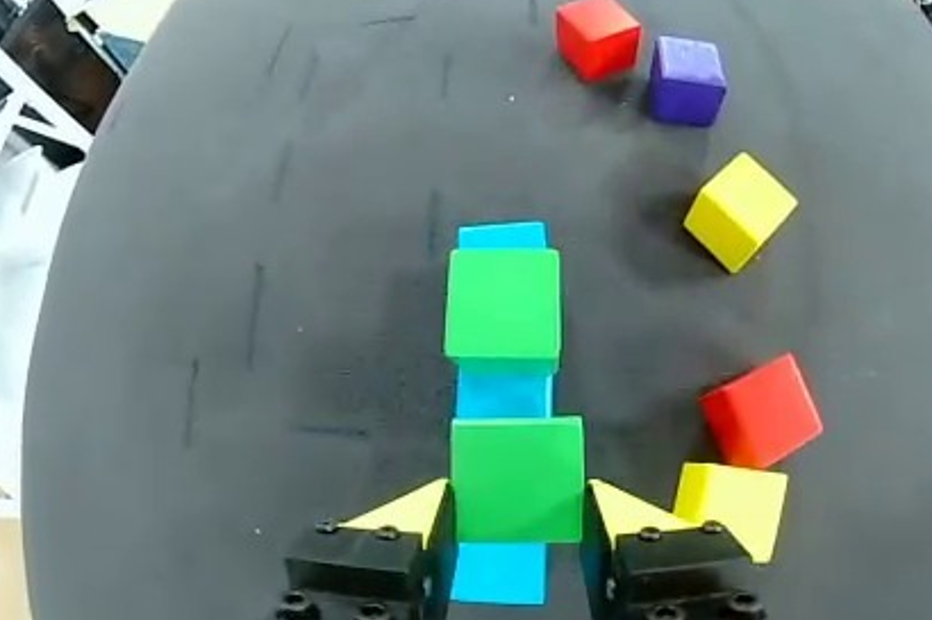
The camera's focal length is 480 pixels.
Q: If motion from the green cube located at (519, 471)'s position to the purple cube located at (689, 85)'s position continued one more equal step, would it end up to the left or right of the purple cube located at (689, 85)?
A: Right
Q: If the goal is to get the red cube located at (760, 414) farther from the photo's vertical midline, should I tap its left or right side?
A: Left
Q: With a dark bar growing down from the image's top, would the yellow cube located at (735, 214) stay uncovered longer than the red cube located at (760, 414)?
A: No
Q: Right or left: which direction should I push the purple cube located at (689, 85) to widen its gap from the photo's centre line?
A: Right
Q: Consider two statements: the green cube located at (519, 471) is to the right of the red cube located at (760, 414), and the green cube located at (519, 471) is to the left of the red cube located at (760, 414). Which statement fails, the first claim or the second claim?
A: The first claim
